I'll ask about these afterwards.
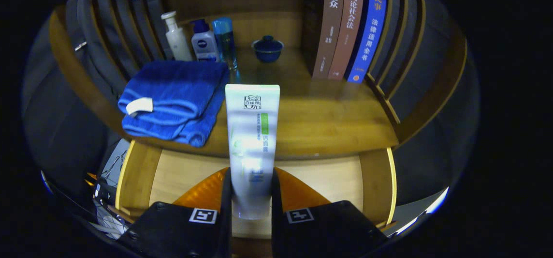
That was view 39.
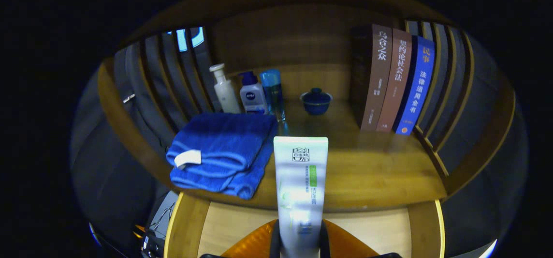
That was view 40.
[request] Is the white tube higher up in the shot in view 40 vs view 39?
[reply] No
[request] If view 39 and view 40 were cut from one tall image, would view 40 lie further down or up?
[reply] Up
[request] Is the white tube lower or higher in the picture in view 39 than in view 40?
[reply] Higher
